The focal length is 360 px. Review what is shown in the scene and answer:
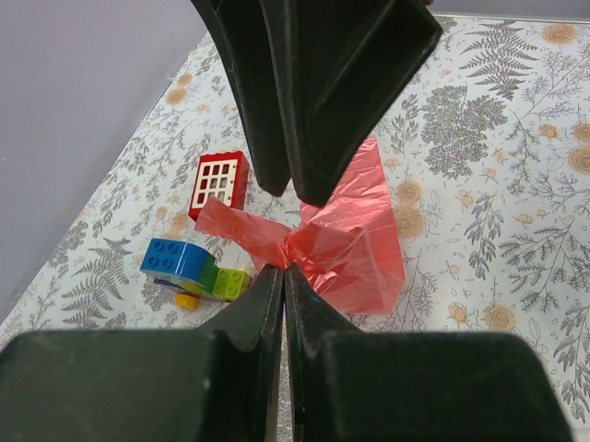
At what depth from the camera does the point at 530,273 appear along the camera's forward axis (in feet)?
1.231

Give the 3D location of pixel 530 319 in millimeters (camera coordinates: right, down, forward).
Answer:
(242, 95, 357)

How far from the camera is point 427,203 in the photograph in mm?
436

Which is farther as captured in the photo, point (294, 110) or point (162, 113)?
point (162, 113)

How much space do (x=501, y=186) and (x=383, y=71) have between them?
36.0 centimetres

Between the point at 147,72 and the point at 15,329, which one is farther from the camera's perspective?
the point at 147,72

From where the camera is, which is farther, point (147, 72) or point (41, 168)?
point (147, 72)

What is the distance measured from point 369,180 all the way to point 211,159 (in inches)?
8.55

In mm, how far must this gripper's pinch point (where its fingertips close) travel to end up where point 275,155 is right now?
55

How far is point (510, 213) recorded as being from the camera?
40.8 centimetres

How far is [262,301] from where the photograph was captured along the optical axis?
96mm

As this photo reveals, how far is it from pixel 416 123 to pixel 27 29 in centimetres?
52.3

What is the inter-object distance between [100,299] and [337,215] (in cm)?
33.6

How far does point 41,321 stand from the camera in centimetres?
49.1

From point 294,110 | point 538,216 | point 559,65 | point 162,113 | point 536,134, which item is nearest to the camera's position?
point 294,110

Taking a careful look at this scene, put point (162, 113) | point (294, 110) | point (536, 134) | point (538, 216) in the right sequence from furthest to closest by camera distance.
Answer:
1. point (162, 113)
2. point (536, 134)
3. point (538, 216)
4. point (294, 110)

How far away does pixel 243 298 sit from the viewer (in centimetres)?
9.8

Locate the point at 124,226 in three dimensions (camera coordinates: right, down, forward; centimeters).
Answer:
(-24.0, 0.4, 53.0)

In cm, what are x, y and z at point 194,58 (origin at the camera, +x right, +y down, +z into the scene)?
(-17.5, -31.1, 67.3)

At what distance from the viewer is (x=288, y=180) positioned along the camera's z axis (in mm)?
177

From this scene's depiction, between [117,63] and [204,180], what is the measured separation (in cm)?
27.5

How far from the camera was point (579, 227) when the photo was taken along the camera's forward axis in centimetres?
38.4

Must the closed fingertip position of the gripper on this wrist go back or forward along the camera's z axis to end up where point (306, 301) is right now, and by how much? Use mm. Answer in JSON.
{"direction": "back", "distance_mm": 52}

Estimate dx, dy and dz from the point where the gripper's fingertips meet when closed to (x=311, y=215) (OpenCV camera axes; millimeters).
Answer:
(31, -30, 316)

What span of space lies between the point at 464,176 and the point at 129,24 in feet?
1.843

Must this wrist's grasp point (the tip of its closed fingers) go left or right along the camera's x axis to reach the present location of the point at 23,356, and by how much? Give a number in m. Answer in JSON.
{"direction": "left", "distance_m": 0.023}

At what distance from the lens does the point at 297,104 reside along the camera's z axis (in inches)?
4.97
